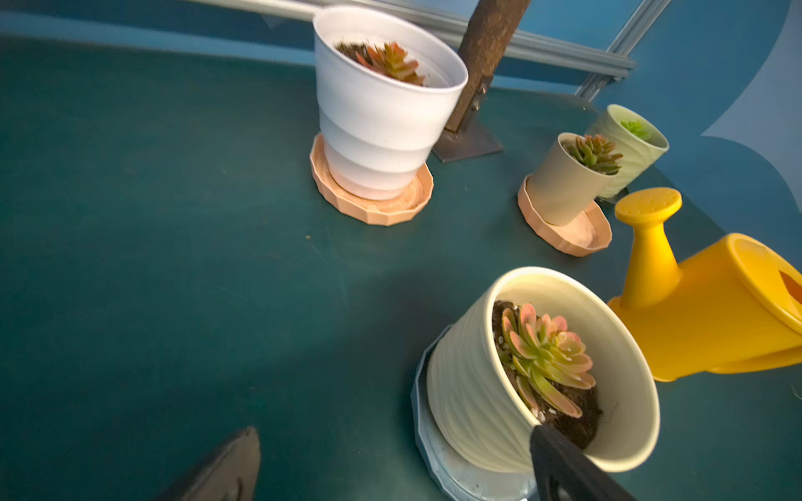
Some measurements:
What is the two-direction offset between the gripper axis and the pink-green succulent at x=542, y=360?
right 3.3in, down 1.2in
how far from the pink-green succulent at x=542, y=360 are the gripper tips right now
4.1in
